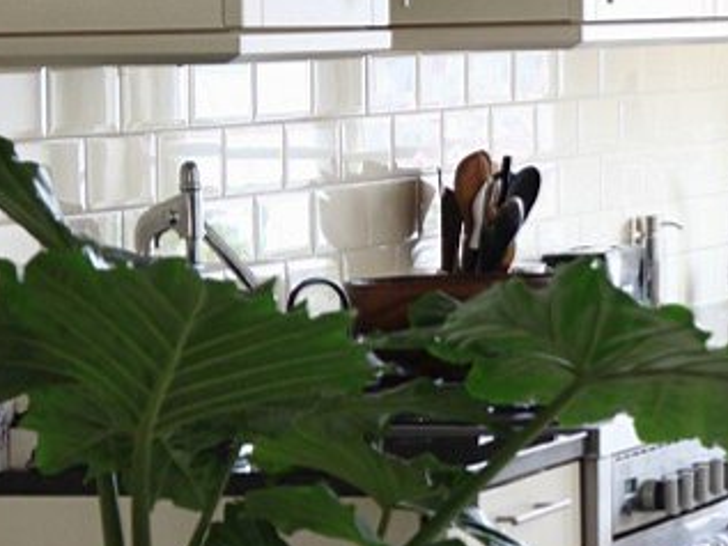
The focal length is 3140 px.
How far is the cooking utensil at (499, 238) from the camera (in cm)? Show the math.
Edges: (510, 197), (488, 279)
Physical size ≈ 13.9 cm
Apparent size = √((510 - 488)² + (279 - 197)²) = 85 px
Distance = focal length × physical size / apparent size = 3140 × 13.9 / 85 = 513.5 cm
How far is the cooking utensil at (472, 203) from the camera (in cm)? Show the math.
Edges: (482, 149), (457, 267)
Physical size ≈ 20.4 cm
Apparent size = √((482 - 457)² + (267 - 149)²) = 121 px
Distance = focal length × physical size / apparent size = 3140 × 20.4 / 121 = 529.4 cm
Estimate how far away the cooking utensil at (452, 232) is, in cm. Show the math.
Edges: (451, 189), (450, 276)
Physical size ≈ 14.7 cm
Apparent size = √((451 - 450)² + (276 - 189)²) = 87 px
Distance = focal length × physical size / apparent size = 3140 × 14.7 / 87 = 530.6 cm
